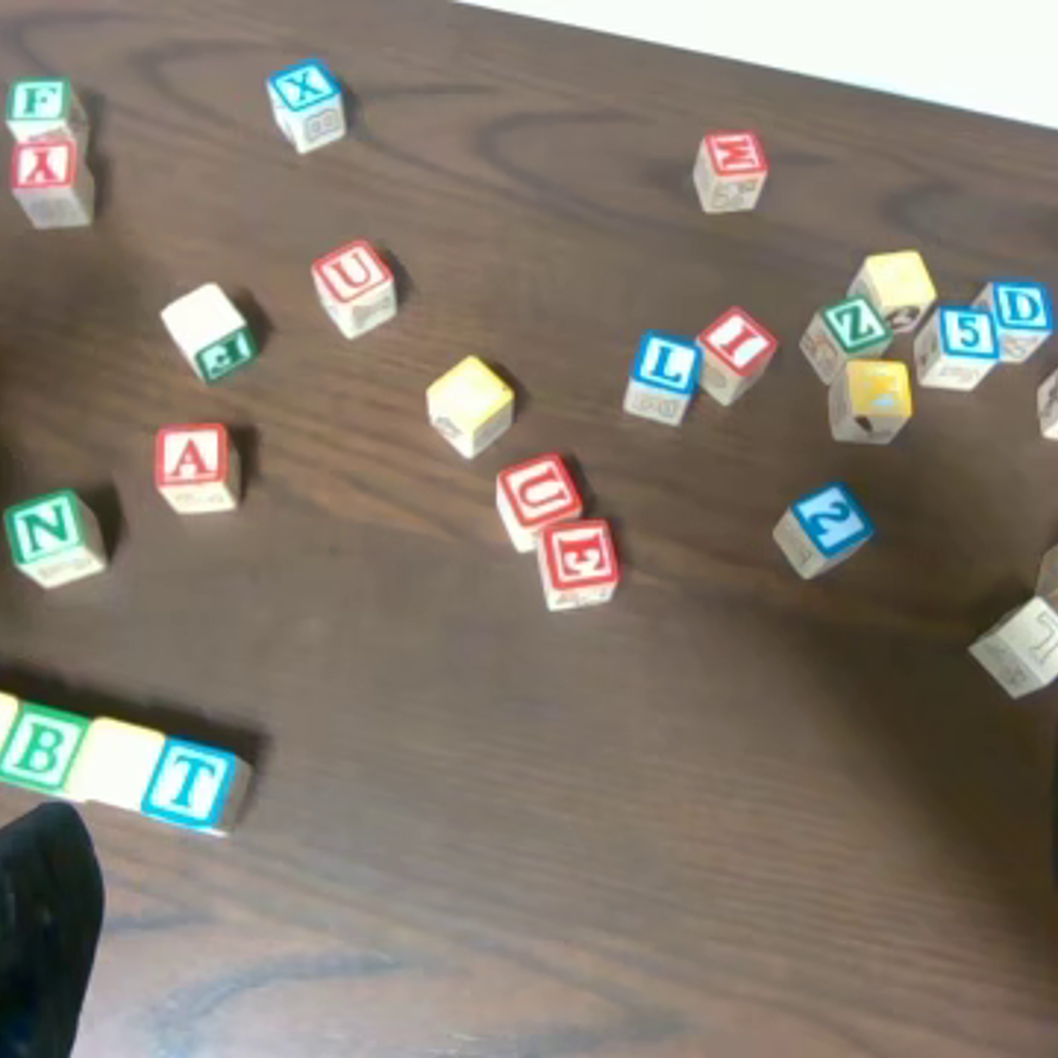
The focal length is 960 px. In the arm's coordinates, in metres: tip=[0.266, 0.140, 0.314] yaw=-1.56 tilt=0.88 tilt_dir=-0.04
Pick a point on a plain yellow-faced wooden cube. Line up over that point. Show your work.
Plain yellow-faced wooden cube: pixel (116, 759)
Spot straight below the gripper: (503, 952)
Error right in the picture ≈ -0.155 m
Error up in the picture ≈ 0.066 m
Picture right, in the arm's axes = (cos(yaw), sin(yaw)) = (cos(-1.56), sin(-1.56)) = (0.011, -1.000)
Picture up, in the arm's axes = (-sin(yaw), cos(yaw)) = (1.000, 0.011)
Move = error right × picture right + error up × picture up = -0.155 × (0.011, -1.000) + 0.066 × (1.000, 0.011) = (0.064, 0.156) m
Target = tip + move = (0.266, 0.140) + (0.064, 0.156) = (0.330, 0.296) m
Length of the move = √(0.064² + 0.156²) = 0.169 m
Lined up already (within 0.02 m)? 0.169 ≥ 0.02, so no
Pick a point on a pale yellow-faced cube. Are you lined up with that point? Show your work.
Pale yellow-faced cube: pixel (468, 398)
Spot straight below the gripper: (503, 952)
Error right in the picture ≈ -0.025 m
Error up in the picture ≈ 0.235 m
Picture right, in the arm's axes = (cos(yaw), sin(yaw)) = (cos(-1.56), sin(-1.56)) = (0.011, -1.000)
Picture up, in the arm's axes = (-sin(yaw), cos(yaw)) = (1.000, 0.011)
Move = error right × picture right + error up × picture up = -0.025 × (0.011, -1.000) + 0.235 × (1.000, 0.011) = (0.235, 0.028) m
Target = tip + move = (0.266, 0.140) + (0.235, 0.028) = (0.501, 0.168) m
Length of the move = √(0.235² + 0.028²) = 0.237 m
Lined up (within 0.02 m)? 0.237 ≥ 0.02, so no
